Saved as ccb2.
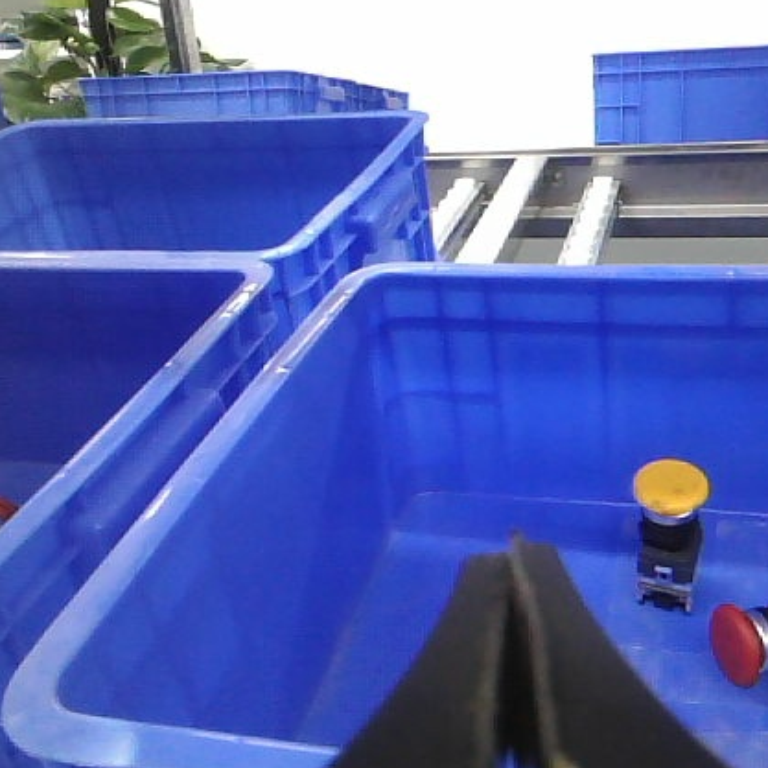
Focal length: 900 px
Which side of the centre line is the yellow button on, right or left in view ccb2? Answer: right
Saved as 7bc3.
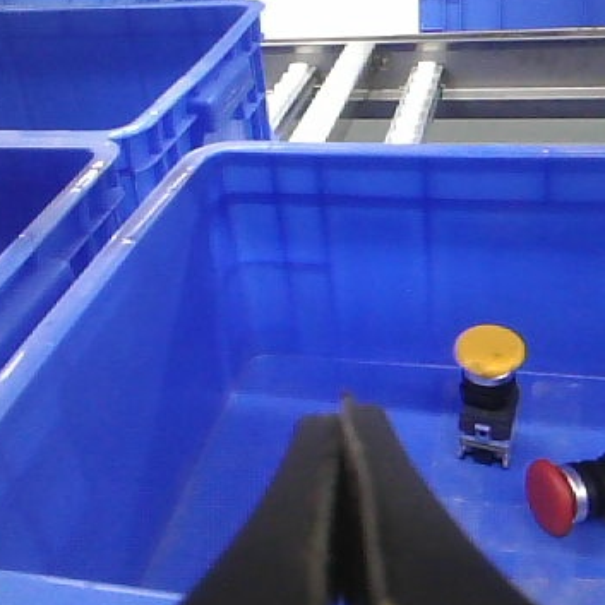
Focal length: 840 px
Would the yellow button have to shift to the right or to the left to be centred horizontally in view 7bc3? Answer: left
